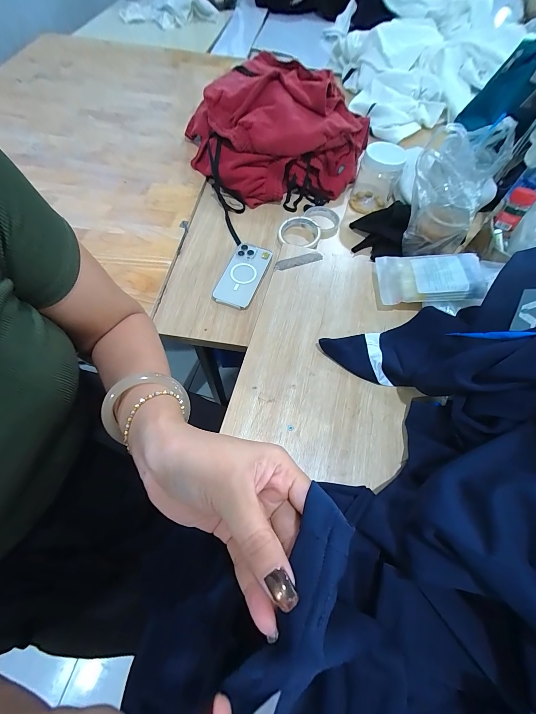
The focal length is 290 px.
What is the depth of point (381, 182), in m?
0.646
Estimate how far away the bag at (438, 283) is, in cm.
52.1
